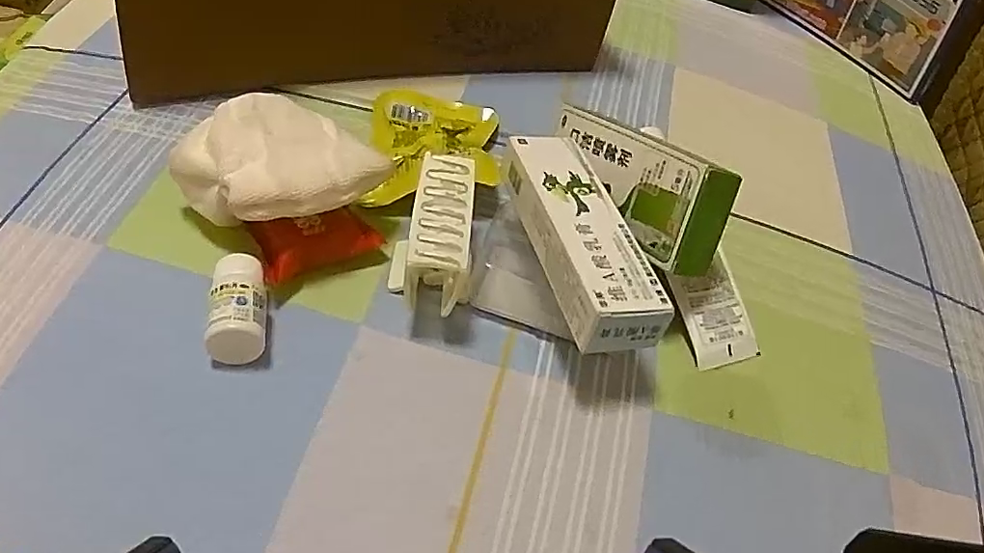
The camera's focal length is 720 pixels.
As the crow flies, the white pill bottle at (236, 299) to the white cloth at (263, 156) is seven centimetres.
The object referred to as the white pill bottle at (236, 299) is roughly five centimetres long.
